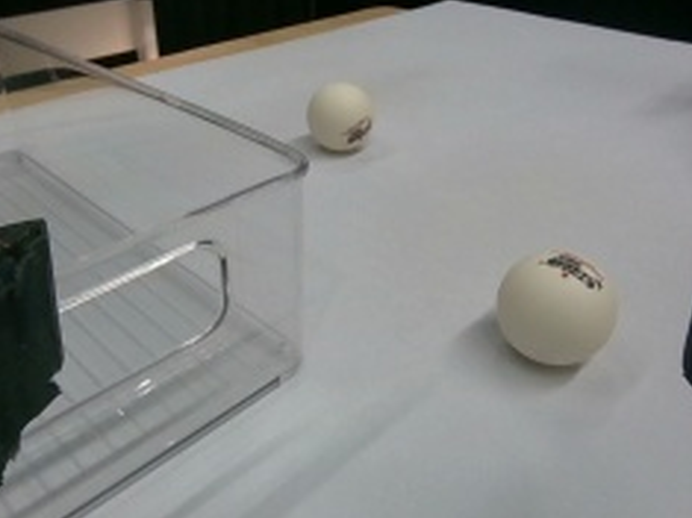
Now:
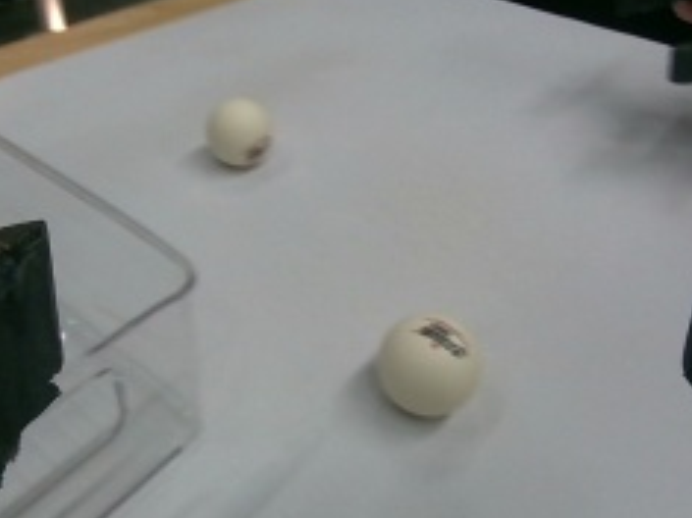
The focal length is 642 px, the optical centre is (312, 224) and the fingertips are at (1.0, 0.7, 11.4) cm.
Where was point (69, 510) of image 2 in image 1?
[158, 423]
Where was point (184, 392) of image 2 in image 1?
[284, 331]
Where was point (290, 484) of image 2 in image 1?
[399, 423]
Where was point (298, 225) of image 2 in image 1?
[402, 198]
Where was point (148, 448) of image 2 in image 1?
[245, 378]
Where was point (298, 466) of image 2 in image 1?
[408, 407]
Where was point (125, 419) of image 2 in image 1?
[218, 351]
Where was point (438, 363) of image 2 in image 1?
[567, 296]
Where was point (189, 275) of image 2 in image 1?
[302, 163]
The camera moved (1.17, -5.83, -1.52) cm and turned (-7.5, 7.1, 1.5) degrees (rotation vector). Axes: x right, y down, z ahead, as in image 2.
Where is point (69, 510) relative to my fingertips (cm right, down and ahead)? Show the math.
Same point in image 1: (158, 423)
Lens distortion: small
Without the rotation = (158, 423) rotated by (7.5, -7.1, -1.5) degrees = (82, 344)
Shift in y = 344 - 510 = -166 px
Pixels from centre = 344 - 224 = 120 px
Depth = (focal length * move down - pixels from centre * move ahead) / shift = (642 * (-5.83) - 120 * (-1.52)) / (-166) = (-3742.86 - (-182.4)) / (-166) = -3560.46 / (-166) = 21.4 cm
Right of the camera = (x - centre x) * depth / focal length = (69 - 312) * 21.4 / 642 = -8.1 cm
Down from the camera = (y - centre y) * depth / focal length = (510 - 224) * 21.4 / 642 = 9.5 cm
Offset = (right, down, depth) - fingertips = (-8.1, 9.5, 21.4) - (1.0, 0.7, 11.4) = (-9.1, 8.8, 10.0) cm
Between the fingers? no
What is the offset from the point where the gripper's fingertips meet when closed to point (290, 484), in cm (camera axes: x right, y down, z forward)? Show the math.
Same point in image 1: (399, 423)
Lens distortion: small
Without the rotation = (399, 423) rotated by (7.5, -7.1, -1.5) degrees = (321, 331)
Shift in y = 331 - 484 = -153 px
Pixels from centre = 331 - 224 = 107 px
Depth = (focal length * move down - pixels from centre * move ahead) / shift = (642 * (-5.83) - 107 * (-1.52)) / (-153) = (-3742.86 - (-162.64)) / (-153) = -3580.22 / (-153) = 23.4 cm
Right of the camera = (x - centre x) * depth / focal length = (290 - 312) * 23.4 / 642 = -0.8 cm
Down from the camera = (y - centre y) * depth / focal length = (484 - 224) * 23.4 / 642 = 9.5 cm
Offset = (right, down, depth) - fingertips = (-0.8, 9.5, 23.4) - (1.0, 0.7, 11.4) = (-1.8, 8.8, 12.0) cm
Between the fingers? no
